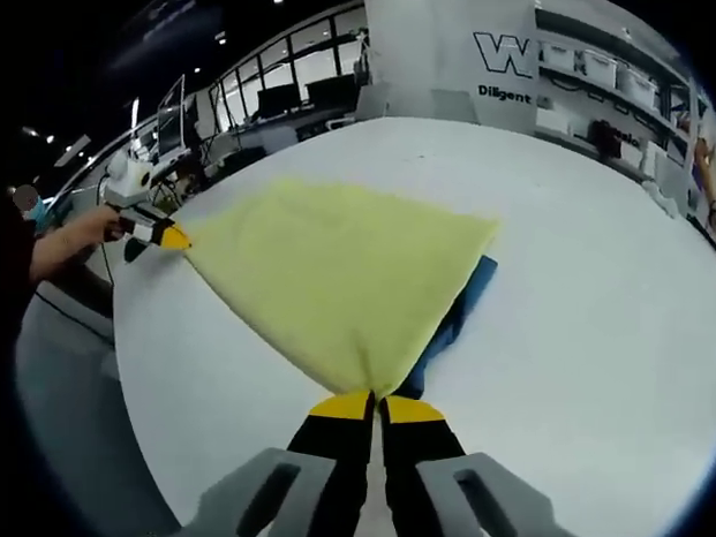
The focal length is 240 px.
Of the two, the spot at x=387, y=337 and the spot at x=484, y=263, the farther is the spot at x=484, y=263.
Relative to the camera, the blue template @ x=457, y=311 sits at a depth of 0.16 m.
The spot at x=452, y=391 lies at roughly 0.12 m from the camera.
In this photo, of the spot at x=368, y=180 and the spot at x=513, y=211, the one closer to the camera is the spot at x=513, y=211.
